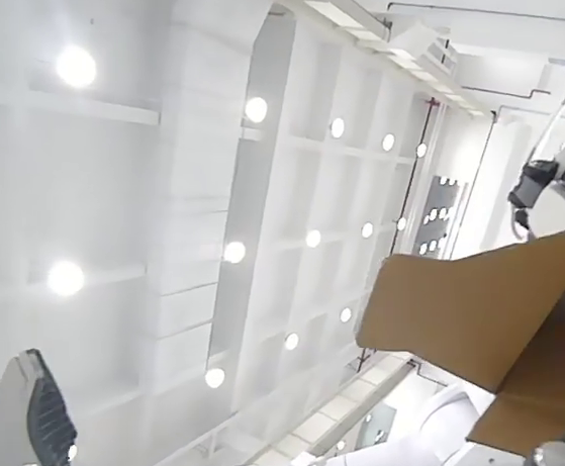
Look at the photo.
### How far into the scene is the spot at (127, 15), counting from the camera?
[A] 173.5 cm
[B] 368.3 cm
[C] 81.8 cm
B

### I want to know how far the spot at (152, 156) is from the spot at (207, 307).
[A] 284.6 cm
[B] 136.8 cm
B

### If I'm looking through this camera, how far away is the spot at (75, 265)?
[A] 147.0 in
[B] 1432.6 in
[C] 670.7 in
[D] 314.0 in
A

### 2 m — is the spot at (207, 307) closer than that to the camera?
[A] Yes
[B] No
B

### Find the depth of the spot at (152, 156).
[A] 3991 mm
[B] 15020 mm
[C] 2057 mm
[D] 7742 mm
A

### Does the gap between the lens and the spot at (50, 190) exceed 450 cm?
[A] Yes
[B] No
B

